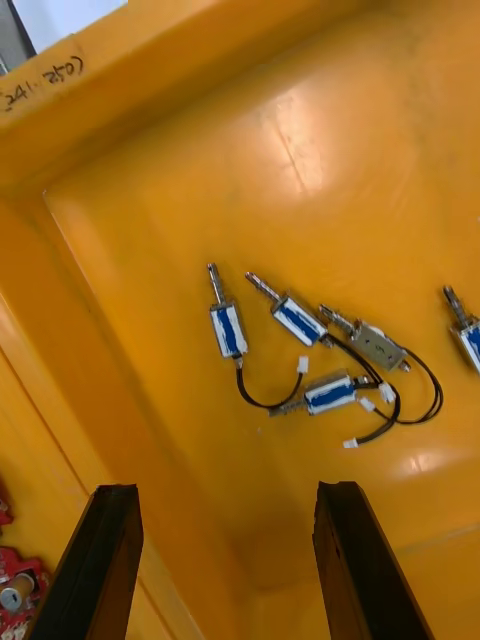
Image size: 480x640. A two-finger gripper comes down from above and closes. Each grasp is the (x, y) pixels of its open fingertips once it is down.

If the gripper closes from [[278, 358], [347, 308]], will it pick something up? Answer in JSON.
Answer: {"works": false, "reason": "blocked"}

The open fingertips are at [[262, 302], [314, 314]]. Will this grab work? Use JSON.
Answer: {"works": false, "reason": "too_narrow"}

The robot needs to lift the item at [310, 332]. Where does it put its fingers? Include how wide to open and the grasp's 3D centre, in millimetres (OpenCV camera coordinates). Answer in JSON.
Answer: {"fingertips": [[258, 326], [308, 279]], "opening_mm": 39, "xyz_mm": [30, -4, 223]}

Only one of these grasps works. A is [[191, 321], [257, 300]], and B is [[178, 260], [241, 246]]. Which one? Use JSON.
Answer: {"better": "A", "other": "slips"}

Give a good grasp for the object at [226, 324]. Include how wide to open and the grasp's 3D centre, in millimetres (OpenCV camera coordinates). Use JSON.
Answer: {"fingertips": [[192, 317], [255, 299]], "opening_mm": 38, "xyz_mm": [-4, -1, 226]}

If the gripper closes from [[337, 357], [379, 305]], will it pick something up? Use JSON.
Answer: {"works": true}

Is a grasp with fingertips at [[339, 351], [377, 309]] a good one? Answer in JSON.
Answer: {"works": true}

